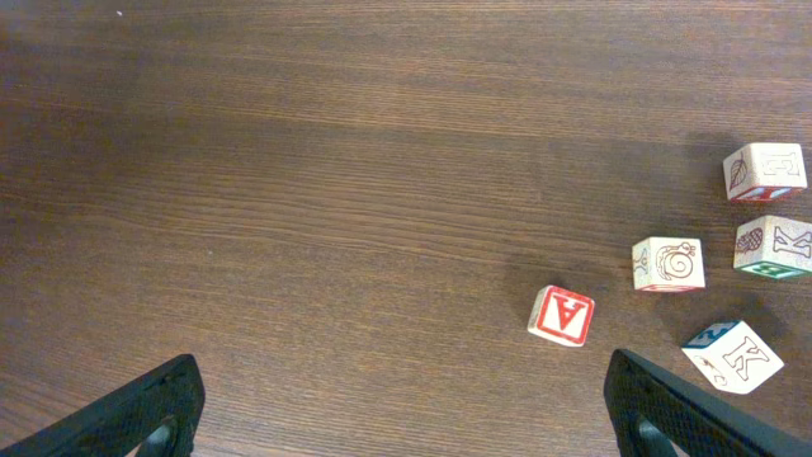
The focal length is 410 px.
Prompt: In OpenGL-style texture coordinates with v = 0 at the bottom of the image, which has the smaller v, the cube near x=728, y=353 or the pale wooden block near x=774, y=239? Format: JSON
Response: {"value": "the cube"}

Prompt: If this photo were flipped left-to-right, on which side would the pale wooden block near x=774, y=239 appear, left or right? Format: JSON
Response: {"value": "left"}

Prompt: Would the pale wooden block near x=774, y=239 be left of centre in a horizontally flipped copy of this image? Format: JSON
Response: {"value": "yes"}

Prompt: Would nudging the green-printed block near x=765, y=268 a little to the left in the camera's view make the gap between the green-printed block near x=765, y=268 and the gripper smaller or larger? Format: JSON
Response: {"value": "smaller"}

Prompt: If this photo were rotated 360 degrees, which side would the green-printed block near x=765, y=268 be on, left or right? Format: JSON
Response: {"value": "right"}

